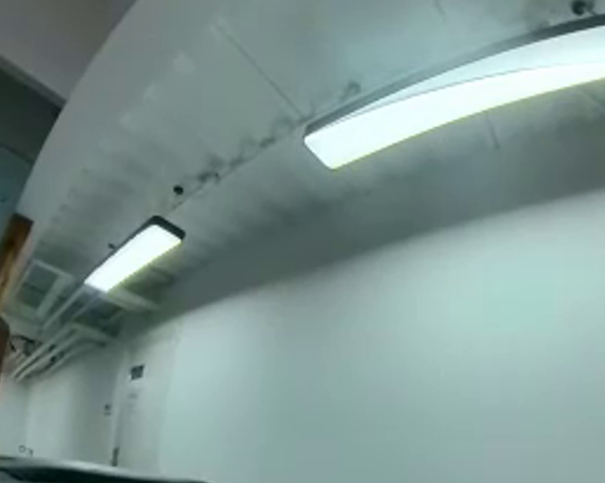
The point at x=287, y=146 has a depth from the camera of 72.1 in.
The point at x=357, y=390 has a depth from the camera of 53.0 in.
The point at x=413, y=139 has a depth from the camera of 65.1 in.
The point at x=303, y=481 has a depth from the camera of 50.7 in.
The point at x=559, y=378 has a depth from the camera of 33.1 in.
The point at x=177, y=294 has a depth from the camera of 118.5 in.
